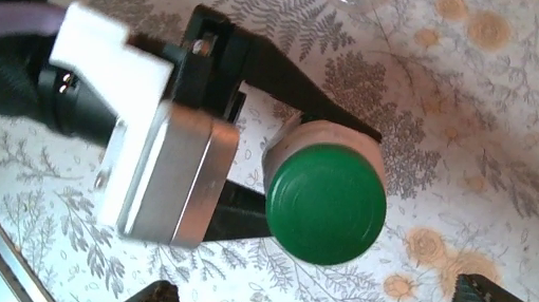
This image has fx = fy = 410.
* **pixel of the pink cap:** not found
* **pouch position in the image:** pouch not found
* **green cap position in the image:** (326, 204)
